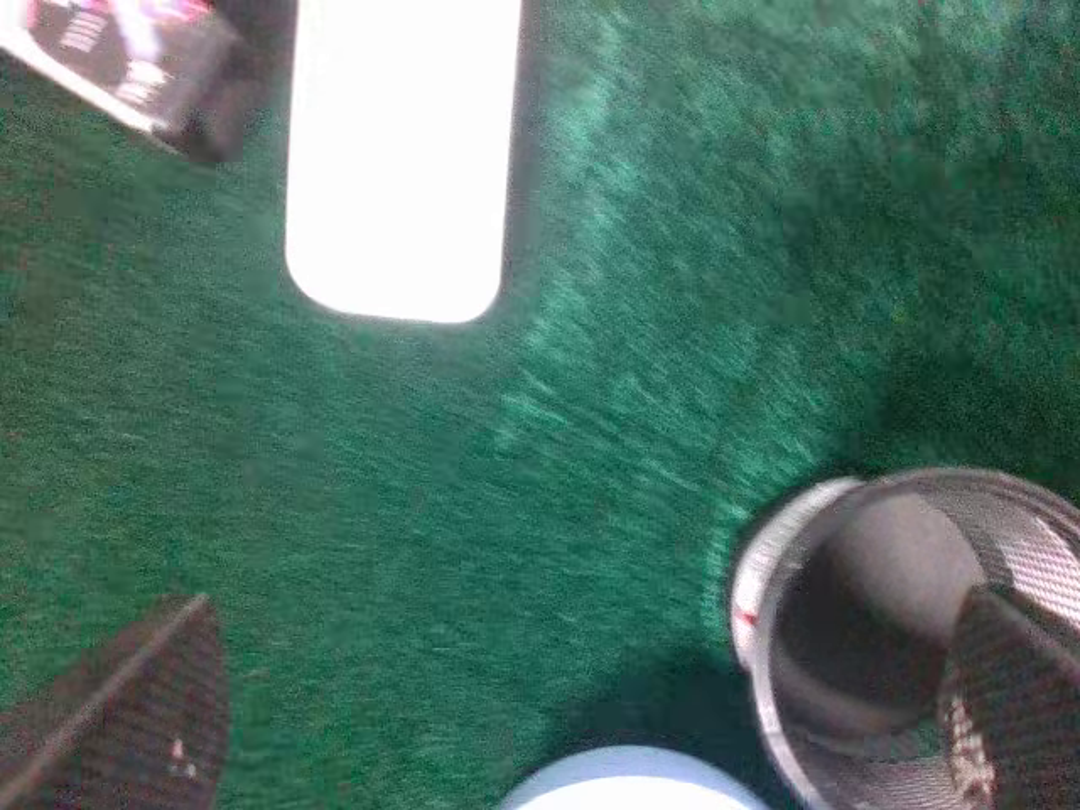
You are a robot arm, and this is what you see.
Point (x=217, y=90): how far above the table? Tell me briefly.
Point (x=217, y=90) is 1.8 centimetres above the table.

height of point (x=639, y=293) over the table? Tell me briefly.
Relative to the table, the height of point (x=639, y=293) is 0.0 centimetres.

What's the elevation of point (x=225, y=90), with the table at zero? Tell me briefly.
Relative to the table, the height of point (x=225, y=90) is 1.5 centimetres.

